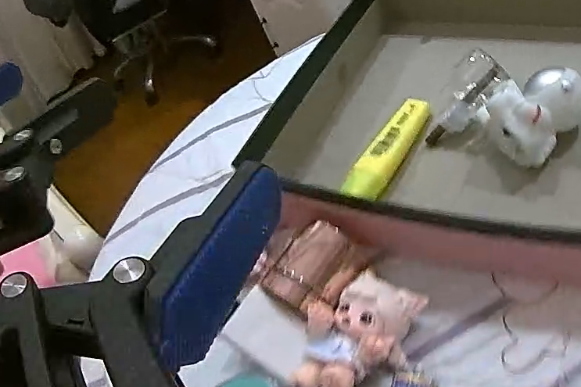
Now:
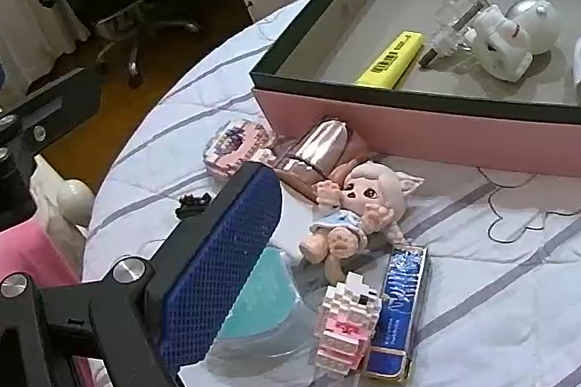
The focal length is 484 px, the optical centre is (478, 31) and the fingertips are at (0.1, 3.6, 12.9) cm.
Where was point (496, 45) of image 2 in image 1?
[513, 131]
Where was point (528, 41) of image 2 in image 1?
[551, 123]
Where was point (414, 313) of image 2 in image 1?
out of view
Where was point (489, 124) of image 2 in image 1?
[503, 244]
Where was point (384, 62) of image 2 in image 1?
[384, 141]
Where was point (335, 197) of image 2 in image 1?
[329, 321]
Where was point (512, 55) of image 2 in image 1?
[532, 143]
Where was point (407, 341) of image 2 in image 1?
out of view
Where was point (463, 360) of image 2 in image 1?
out of view
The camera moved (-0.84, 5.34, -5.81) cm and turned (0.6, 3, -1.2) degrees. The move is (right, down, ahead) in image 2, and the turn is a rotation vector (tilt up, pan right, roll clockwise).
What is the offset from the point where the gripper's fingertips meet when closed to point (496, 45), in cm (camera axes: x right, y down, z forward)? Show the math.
Same point in image 1: (513, 131)
Lens distortion: small
With the camera's turn undone = (513, 131) rotated by (-0.6, -3, 1.2) degrees = (485, 137)
Disparity in y = 137 - 45 = 92 px
Pixels from centre = 137 - 31 = 106 px
Depth = (focal length · move down - pixels from centre · move ahead) / disparity = (484 · 5.34 - 106 · (-5.81)) / 92 = (2584.56 - (-615.86)) / 92 = 3200.42 / 92 = 34.8 cm
Right of the camera = (x - centre x) · depth / focal length = (496 - 478) · 34.8 / 484 = 1.3 cm
Down from the camera = (y - centre y) · depth / focal length = (45 - 31) · 34.8 / 484 = 1.0 cm
Offset = (right, down, depth) - fingertips = (1.3, 1.0, 34.8) - (0.1, 3.6, 12.9) = (1.2, -2.6, 21.9) cm
Is that point where the fingertips would close? no
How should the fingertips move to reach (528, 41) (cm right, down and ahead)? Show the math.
Same point in image 1: (551, 123)
Lens distortion: small
With the camera's turn undone = (551, 123) rotated by (-0.6, -3, 1.2) degrees = (523, 129)
Disparity in y = 129 - 41 = 88 px
Pixels from centre = 129 - 31 = 98 px
Depth = (focal length · move down - pixels from centre · move ahead) / disparity = (484 · 5.34 - 98 · (-5.81)) / 88 = (2584.56 - (-569.38)) / 88 = 3153.94 / 88 = 35.8 cm
Right of the camera = (x - centre x) · depth / focal length = (528 - 478) · 35.8 / 484 = 3.7 cm
Down from the camera = (y - centre y) · depth / focal length = (41 - 31) · 35.8 / 484 = 0.7 cm
Offset = (right, down, depth) - fingertips = (3.7, 0.7, 35.8) - (0.1, 3.6, 12.9) = (3.6, -2.9, 22.9) cm
Is that point where the fingertips would close? no
